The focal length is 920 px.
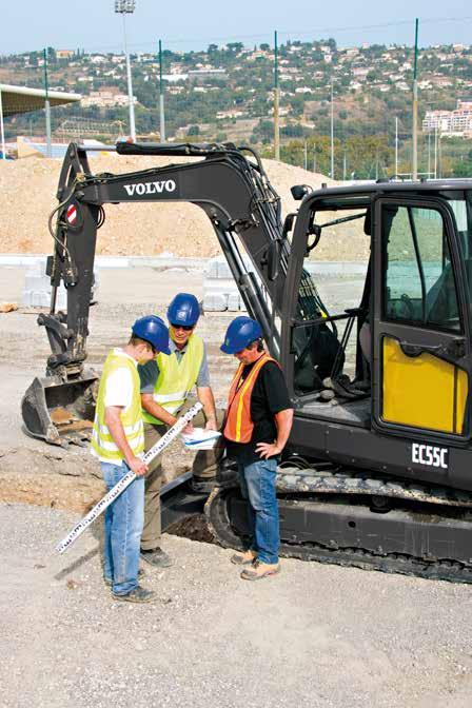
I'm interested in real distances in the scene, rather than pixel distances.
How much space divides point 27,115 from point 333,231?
66000 millimetres

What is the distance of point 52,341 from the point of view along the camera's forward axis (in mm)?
9281

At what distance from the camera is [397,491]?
19.6 feet

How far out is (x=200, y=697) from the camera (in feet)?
15.8

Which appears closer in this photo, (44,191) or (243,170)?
(243,170)

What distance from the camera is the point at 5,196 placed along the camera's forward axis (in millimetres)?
34281

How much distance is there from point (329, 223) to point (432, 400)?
166cm

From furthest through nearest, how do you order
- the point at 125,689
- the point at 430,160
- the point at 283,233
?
1. the point at 430,160
2. the point at 283,233
3. the point at 125,689

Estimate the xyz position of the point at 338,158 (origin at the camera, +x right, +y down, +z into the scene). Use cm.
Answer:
(530, -1008, 4725)

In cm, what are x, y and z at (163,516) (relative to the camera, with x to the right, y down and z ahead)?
(-56, 126, 709)

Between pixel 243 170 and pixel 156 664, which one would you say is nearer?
pixel 156 664

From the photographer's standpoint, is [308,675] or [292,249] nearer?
[308,675]

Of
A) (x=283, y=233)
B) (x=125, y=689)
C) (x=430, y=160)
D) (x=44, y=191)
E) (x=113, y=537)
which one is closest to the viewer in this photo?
(x=125, y=689)

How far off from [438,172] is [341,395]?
3306 centimetres

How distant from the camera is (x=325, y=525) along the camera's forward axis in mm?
6301

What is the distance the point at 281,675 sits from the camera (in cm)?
501

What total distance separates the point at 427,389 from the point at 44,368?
28.5 feet

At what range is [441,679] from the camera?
498 cm

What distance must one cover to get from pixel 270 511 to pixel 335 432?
2.25 ft

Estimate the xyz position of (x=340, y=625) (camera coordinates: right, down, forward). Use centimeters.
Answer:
(64, 165, 556)

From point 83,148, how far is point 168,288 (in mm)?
12608

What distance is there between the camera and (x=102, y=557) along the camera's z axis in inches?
257

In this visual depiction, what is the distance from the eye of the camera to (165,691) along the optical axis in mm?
4875
